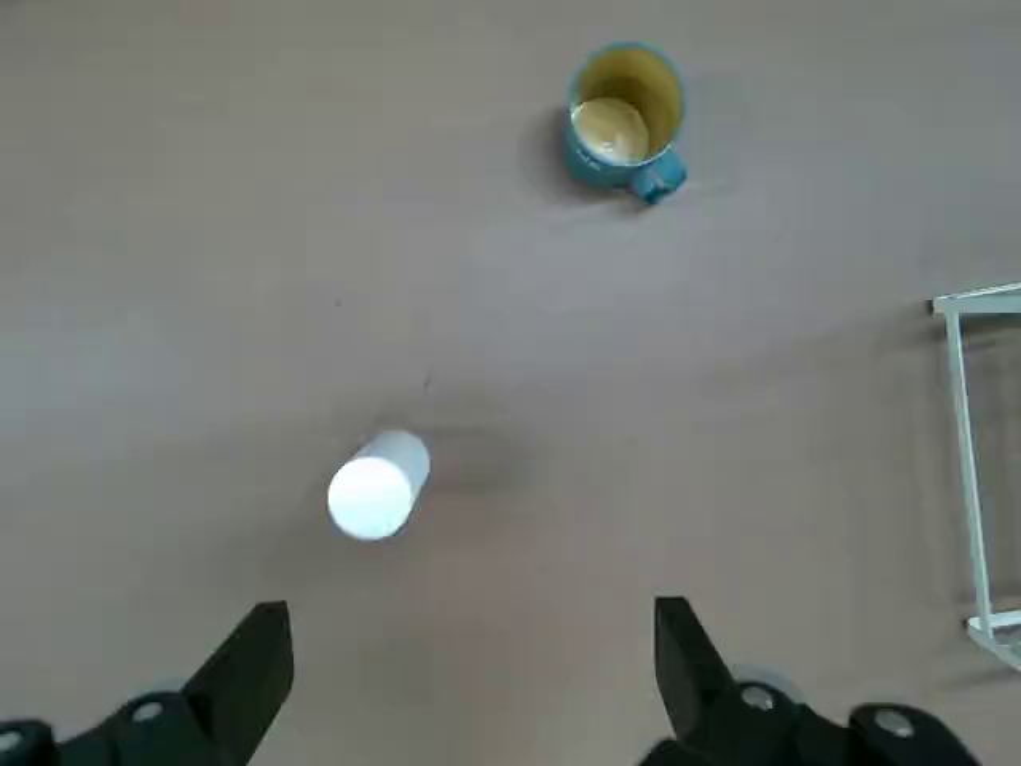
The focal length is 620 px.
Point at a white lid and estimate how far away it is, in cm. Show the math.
Pixel: (370, 498)
Opposite edges: (339, 528), (398, 469)
Size in the image = sqrt((398 - 339)^2 + (528 - 469)^2) = 83 px
Physical size: about 5.8 cm
Depth = focal length * physical size / size in the image = 620 * 5.8 / 83 = 43.3 cm
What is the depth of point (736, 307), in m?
0.524
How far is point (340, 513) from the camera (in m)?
0.426
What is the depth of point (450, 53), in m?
0.502
